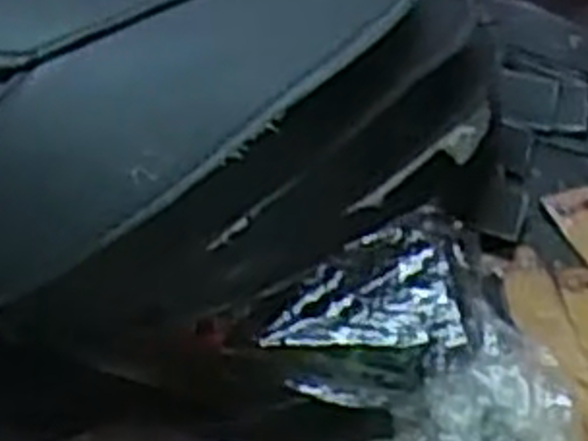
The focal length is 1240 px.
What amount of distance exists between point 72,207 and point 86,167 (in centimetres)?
1.3

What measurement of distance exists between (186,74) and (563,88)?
229 millimetres

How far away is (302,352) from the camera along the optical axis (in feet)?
1.318

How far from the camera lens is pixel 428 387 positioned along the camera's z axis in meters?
0.404

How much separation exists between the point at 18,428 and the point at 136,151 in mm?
128

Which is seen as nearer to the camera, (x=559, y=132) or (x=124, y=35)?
(x=124, y=35)

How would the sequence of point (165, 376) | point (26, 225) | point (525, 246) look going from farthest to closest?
point (525, 246) → point (165, 376) → point (26, 225)

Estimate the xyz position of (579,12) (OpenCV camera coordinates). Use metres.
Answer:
(0.131, -0.096, 0.586)

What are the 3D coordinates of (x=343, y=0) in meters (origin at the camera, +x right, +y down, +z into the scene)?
(0.016, -0.070, 0.400)

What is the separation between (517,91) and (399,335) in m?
0.182

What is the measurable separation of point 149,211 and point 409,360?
0.319ft

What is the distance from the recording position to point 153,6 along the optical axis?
38.1 centimetres

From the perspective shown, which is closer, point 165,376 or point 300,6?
point 300,6

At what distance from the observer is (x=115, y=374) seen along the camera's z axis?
438 mm

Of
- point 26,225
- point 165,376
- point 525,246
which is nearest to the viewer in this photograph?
point 26,225

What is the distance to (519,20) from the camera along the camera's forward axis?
576 millimetres

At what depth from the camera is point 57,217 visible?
36.5 centimetres

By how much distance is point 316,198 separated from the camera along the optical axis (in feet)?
1.366

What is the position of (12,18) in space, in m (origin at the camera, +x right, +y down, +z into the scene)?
(-0.087, -0.063, 0.378)

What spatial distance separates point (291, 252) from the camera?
1.364 ft

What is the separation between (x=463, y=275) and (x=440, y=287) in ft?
0.084

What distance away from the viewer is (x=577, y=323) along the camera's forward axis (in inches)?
18.79
